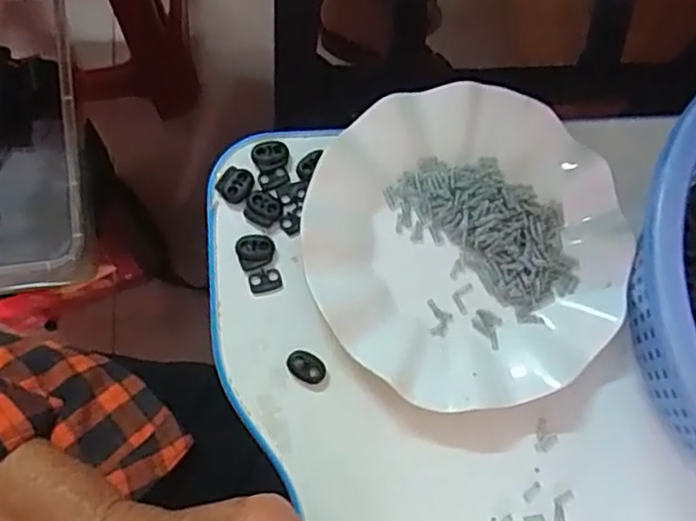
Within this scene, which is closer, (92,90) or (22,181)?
(22,181)

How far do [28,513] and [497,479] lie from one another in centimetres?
23.4

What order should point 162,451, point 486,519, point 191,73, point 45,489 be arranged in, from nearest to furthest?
point 45,489 < point 486,519 < point 162,451 < point 191,73

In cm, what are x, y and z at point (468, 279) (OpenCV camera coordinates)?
(6.9, 1.1, 39.7)

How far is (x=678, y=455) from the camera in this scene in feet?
1.257

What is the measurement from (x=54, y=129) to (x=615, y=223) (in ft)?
1.912

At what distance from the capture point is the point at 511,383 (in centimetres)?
36.9

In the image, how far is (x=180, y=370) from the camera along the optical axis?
52.6 cm

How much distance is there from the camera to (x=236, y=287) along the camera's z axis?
15.23 inches

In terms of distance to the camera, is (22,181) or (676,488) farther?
(22,181)

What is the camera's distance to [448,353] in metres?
0.378

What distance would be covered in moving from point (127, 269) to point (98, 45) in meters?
0.429

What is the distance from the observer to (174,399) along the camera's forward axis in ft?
1.660

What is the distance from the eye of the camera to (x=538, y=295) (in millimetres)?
394

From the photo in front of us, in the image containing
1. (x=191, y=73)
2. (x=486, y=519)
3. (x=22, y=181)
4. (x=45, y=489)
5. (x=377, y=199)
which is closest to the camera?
(x=45, y=489)

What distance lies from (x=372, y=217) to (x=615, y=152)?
169mm

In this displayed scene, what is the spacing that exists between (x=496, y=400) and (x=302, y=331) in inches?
4.33

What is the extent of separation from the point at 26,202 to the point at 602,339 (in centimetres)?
57.4

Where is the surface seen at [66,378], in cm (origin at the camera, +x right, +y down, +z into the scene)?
(-19.4, 8.2, 47.4)

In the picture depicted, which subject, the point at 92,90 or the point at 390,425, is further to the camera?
the point at 92,90

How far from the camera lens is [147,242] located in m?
0.850

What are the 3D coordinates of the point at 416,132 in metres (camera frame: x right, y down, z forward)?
(0.041, -0.076, 0.409)

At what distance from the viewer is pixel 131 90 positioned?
1.030 m
